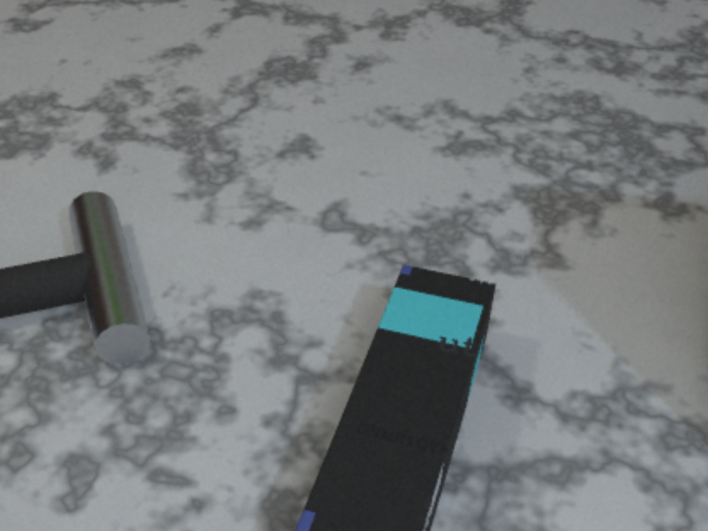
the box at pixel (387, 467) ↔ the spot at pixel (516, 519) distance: 0.068 m
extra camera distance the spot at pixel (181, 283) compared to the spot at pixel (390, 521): 0.155 m
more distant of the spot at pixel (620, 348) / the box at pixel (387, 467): the spot at pixel (620, 348)
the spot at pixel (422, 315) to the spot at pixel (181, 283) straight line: 0.143 m
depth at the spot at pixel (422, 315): 0.434 m
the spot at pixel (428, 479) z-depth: 0.364 m
